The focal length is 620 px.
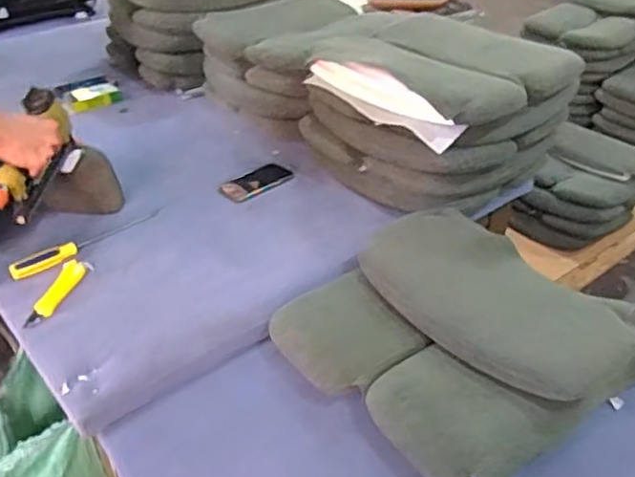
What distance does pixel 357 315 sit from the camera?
96.2 cm

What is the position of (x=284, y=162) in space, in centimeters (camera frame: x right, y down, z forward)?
(-8.1, -18.5, 153.1)

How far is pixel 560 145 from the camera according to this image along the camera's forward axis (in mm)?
2417

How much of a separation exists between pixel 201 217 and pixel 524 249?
146.1 cm

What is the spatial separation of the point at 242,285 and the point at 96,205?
14.44 inches

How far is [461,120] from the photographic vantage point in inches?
41.11

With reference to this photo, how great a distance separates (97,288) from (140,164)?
46.5cm

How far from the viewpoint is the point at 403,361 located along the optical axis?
93.7 cm

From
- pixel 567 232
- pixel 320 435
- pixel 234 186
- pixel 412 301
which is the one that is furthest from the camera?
pixel 567 232

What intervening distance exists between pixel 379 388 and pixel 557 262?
164.3 cm

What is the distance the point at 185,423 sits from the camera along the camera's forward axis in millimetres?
903

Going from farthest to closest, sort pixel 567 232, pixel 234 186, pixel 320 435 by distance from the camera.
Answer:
pixel 567 232
pixel 234 186
pixel 320 435

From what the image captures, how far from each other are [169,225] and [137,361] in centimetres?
36.3

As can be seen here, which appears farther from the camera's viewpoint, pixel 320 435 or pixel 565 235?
pixel 565 235

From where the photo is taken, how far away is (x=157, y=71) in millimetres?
1855

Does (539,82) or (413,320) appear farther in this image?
(539,82)

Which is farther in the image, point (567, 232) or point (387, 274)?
point (567, 232)

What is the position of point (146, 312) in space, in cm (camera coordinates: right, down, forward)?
(-28.4, 12.3, 105.2)

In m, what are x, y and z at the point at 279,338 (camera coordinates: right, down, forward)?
(-0.058, 0.154, 0.957)

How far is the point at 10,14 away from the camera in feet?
7.485

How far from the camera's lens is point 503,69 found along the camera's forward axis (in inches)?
47.27

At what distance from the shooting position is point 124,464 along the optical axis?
857 mm

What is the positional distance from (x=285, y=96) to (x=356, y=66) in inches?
13.06
